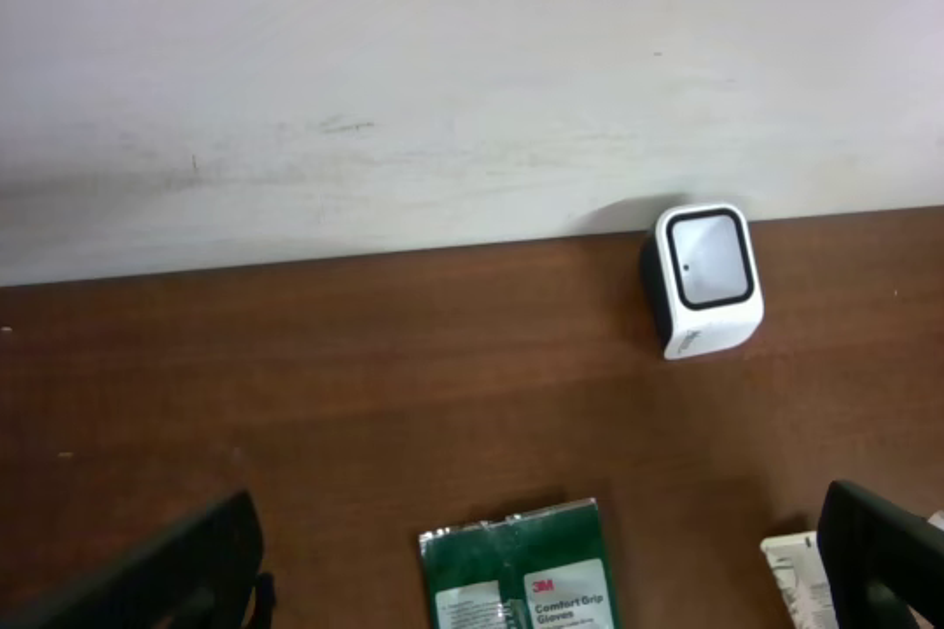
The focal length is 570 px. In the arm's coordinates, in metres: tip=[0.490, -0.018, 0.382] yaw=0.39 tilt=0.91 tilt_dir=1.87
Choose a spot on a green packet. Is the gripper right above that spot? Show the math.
Green packet: at (516, 570)
Spot straight below the gripper: (482, 572)
Gap right in the picture ≈ 0.026 m
Gap up in the picture ≈ 0.002 m
Picture right, in the arm's axes = (cos(yaw), sin(yaw)) = (cos(0.39), sin(0.39)) = (0.925, 0.380)
Picture up, in the arm's axes = (-sin(yaw), cos(yaw)) = (-0.380, 0.925)
Move = gap right × picture right + gap up × picture up = 0.026 × (0.925, 0.380) + 0.002 × (-0.380, 0.925) = (0.023, 0.012) m
Goal = tip + move = (0.490, -0.018) + (0.023, 0.012) = (0.513, -0.006) m
Length of the move = √(0.023² + 0.012²) = 0.026 m
Lined up (within 0.02 m)? 0.026 ≥ 0.02, so no
